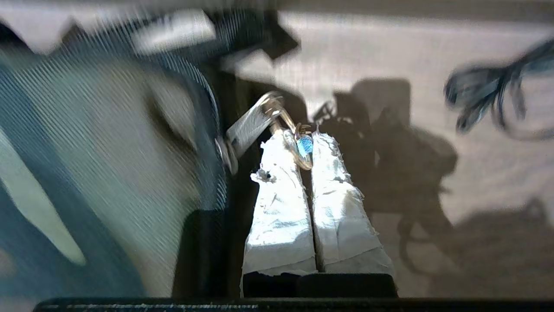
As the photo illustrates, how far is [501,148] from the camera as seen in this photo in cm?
24.8

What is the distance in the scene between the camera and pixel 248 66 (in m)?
0.264

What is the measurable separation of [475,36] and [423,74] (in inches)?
1.96

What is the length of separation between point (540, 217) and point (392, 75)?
0.612 feet

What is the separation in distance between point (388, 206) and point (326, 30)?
0.580 ft

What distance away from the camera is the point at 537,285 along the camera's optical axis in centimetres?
26.1

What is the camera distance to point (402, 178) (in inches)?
10.51

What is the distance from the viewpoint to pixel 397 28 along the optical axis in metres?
0.246

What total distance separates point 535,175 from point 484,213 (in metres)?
0.053

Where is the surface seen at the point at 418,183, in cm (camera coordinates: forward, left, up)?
(26.5, -13.3, -2.4)

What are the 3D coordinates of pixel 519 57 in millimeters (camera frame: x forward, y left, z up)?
(233, -202, 84)

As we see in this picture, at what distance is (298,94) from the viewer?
26.7 centimetres

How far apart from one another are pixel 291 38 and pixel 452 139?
0.571ft

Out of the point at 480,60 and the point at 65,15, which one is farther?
the point at 65,15

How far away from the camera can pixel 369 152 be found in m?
0.268

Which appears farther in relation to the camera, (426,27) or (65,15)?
(65,15)

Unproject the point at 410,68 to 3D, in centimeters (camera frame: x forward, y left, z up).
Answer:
(25.0, -11.9, 8.1)

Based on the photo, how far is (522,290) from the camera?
10.38 inches

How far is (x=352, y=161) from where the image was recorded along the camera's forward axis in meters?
0.272

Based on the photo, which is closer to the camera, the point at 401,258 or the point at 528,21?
the point at 528,21

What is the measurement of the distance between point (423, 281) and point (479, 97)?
18.2 cm
